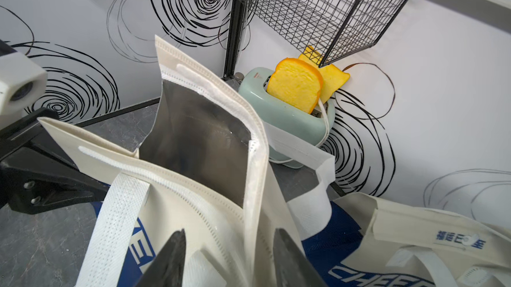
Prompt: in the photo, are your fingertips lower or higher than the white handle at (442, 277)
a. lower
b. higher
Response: b

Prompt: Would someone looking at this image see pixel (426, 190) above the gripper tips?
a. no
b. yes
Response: b

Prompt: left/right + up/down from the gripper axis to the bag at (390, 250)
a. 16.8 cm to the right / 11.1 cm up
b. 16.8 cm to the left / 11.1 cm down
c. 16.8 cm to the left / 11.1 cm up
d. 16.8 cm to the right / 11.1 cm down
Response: d

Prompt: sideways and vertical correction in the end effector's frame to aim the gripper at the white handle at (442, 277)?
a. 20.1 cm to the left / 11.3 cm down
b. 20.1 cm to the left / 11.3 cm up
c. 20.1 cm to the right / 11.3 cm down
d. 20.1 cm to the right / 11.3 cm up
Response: c

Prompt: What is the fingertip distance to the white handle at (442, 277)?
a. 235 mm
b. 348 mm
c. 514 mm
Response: a

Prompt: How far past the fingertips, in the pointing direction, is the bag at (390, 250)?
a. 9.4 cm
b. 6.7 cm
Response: b

